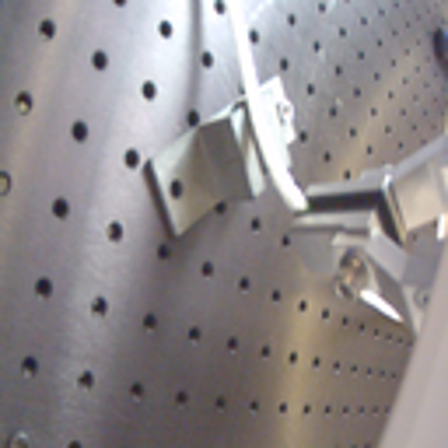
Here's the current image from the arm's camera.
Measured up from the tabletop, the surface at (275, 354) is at 0.0 cm.
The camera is 14.9 cm above the tabletop.
